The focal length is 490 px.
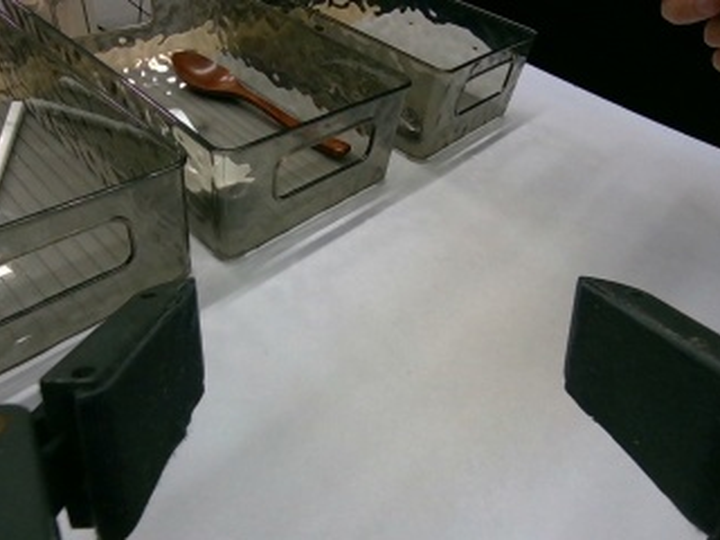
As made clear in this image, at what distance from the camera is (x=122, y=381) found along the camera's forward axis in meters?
0.062

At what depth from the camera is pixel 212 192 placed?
253 millimetres

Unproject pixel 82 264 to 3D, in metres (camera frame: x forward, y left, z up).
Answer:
(0.263, 0.153, 0.003)

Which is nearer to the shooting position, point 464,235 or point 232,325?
point 232,325

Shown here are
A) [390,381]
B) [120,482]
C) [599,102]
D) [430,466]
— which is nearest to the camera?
[120,482]

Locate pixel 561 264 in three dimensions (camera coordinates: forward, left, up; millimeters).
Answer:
(336, -137, 4)

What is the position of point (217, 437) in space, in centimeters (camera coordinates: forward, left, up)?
(21.3, 6.3, -7.4)

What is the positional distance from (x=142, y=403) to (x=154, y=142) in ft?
0.693

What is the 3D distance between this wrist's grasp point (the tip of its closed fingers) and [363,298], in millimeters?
171

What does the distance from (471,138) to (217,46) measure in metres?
0.251

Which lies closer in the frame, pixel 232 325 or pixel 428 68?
pixel 232 325

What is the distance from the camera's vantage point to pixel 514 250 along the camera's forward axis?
0.338 metres

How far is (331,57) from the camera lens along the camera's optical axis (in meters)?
0.360

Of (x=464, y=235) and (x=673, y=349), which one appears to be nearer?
(x=673, y=349)

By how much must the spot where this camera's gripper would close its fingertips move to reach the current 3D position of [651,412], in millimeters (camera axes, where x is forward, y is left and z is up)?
(-35, -40, -15)

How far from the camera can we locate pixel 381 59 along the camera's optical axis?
36.5 cm

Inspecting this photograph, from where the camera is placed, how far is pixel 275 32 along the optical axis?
0.392 metres

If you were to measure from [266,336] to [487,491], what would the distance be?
12.9cm

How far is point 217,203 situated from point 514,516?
0.205m

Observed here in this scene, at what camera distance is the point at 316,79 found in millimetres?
382

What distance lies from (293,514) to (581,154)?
15.78 inches

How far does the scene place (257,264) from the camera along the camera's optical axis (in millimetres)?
289

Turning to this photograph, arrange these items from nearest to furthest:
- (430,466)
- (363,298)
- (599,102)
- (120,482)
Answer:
(120,482), (430,466), (363,298), (599,102)

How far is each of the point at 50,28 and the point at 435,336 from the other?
0.294 m

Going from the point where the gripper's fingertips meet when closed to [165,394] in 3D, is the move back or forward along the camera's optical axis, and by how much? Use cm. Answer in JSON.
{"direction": "back", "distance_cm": 3.8}

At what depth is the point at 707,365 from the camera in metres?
0.068

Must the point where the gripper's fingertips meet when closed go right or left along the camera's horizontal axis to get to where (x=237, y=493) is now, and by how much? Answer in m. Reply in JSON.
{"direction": "left", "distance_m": 0.057}
